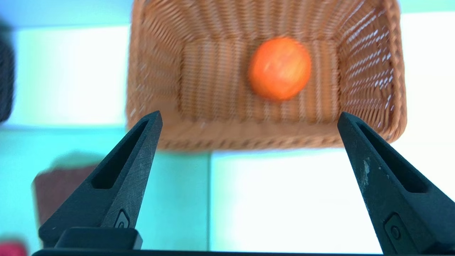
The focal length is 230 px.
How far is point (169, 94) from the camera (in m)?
0.31
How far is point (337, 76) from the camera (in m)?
0.31
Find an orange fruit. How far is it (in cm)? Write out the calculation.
Pixel: (280, 64)
Endpoints: (272, 99), (288, 37)
Span in the image = √((288 − 272)² + (99 − 37)²) = 64 px
Real span ≈ 7.7 cm
Depth = focal length × real span / span in the image = 230 × 7.7 / 64 = 27.7 cm
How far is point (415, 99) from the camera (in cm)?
32.2
